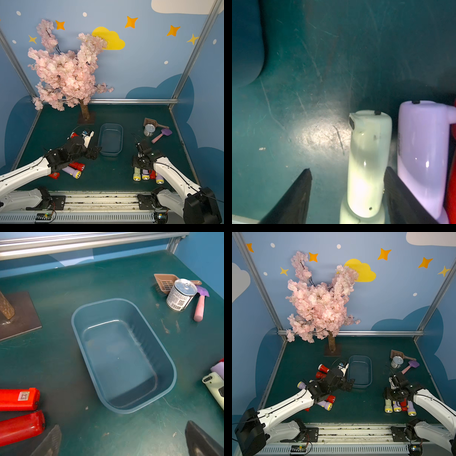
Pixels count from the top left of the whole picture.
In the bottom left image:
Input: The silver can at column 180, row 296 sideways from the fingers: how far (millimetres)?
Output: Right 181 millimetres.
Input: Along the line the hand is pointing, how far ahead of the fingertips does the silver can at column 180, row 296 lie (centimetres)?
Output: 35.2 centimetres.
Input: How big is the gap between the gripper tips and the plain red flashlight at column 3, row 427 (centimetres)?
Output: 21.6 centimetres.
